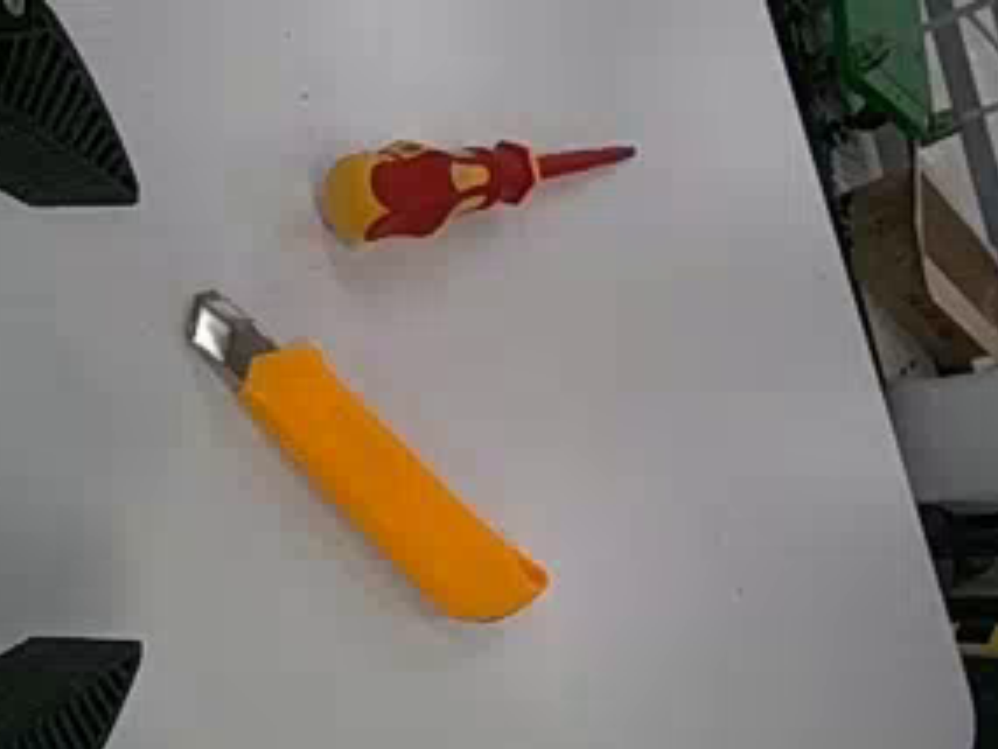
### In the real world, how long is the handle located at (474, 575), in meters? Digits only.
0.12

